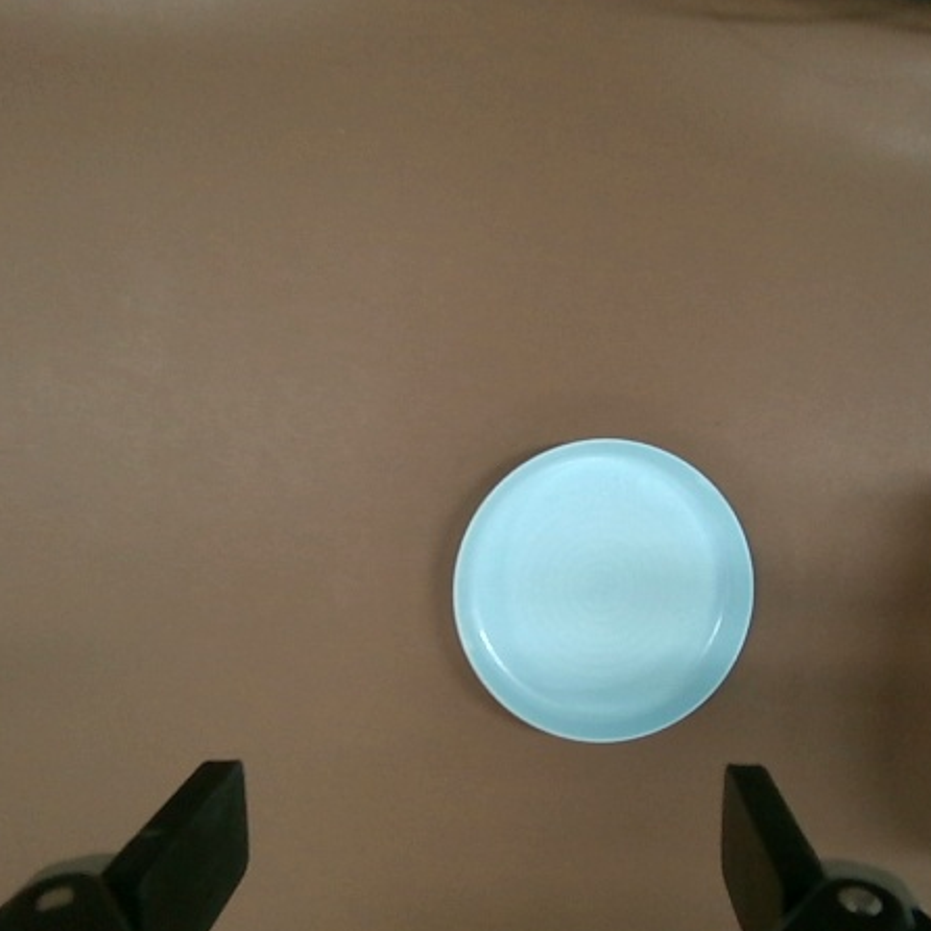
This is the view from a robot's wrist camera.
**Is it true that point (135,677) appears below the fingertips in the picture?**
no

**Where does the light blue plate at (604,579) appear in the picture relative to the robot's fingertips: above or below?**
above

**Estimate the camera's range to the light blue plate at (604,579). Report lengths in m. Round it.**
0.51

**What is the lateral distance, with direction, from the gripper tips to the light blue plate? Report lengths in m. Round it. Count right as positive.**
+0.05

